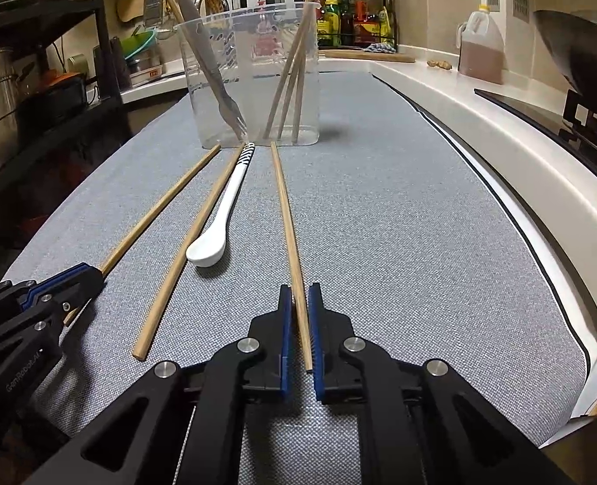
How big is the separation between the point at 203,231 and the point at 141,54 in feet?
4.176

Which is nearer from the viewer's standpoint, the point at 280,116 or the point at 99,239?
the point at 99,239

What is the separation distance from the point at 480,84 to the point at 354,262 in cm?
60.1

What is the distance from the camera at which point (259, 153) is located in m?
0.264

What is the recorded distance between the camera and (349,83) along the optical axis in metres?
0.514

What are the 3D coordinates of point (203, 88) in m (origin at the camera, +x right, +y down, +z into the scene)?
(-0.104, -0.167, 0.245)

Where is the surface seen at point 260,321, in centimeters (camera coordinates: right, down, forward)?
(-1.4, 2.9, 9.6)

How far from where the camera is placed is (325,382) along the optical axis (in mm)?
68

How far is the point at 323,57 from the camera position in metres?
0.706

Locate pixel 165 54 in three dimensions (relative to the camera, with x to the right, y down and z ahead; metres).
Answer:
(-0.680, -0.950, 0.993)

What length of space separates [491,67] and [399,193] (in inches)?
28.57

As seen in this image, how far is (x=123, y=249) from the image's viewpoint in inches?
6.52

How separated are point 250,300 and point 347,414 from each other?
2.87 inches

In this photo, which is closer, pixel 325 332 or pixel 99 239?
pixel 325 332

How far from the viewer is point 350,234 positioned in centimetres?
16.5

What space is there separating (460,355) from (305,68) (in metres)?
0.265

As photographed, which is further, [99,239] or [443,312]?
[99,239]

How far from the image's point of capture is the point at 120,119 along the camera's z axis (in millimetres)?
688

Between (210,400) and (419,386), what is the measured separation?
0.188ft

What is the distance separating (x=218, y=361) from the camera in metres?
0.071

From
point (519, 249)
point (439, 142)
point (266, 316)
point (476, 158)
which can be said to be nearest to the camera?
point (266, 316)

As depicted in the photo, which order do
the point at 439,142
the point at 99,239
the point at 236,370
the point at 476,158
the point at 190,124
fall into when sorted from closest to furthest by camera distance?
the point at 236,370 → the point at 99,239 → the point at 476,158 → the point at 439,142 → the point at 190,124

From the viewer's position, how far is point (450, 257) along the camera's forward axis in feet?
0.474
